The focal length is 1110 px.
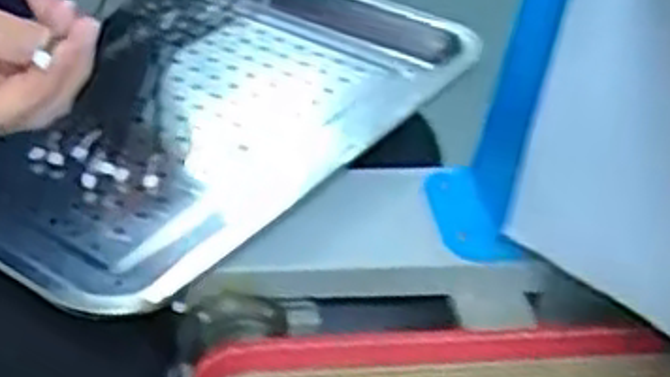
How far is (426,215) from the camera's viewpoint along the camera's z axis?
2.288ft

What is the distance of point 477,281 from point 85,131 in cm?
25.9

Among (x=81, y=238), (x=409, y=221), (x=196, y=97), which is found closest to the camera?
(x=81, y=238)

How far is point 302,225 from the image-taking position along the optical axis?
667mm

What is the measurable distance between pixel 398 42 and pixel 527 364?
0.28 m

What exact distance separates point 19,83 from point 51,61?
0.02 m

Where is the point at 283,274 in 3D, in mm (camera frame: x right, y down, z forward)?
(-30, 49, 638)

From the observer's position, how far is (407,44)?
0.81 metres

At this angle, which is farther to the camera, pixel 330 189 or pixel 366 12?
pixel 366 12

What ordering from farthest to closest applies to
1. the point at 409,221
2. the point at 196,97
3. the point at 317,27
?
the point at 317,27 → the point at 196,97 → the point at 409,221

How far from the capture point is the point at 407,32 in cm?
81.6

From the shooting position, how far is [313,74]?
0.81m

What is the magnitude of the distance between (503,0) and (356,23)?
1.25 metres

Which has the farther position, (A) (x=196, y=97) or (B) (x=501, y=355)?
(A) (x=196, y=97)

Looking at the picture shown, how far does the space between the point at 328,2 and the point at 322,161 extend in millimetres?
198

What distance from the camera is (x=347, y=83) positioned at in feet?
2.58

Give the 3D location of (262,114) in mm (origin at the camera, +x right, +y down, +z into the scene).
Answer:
(-49, -51, 753)

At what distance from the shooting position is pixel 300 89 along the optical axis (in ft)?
2.56

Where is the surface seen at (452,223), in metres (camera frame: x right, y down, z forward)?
(0.071, 0.021, 0.694)

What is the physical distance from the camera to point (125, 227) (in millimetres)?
641

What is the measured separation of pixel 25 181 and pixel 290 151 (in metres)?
0.17

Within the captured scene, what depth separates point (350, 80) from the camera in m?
0.79

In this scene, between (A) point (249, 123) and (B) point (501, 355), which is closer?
(B) point (501, 355)
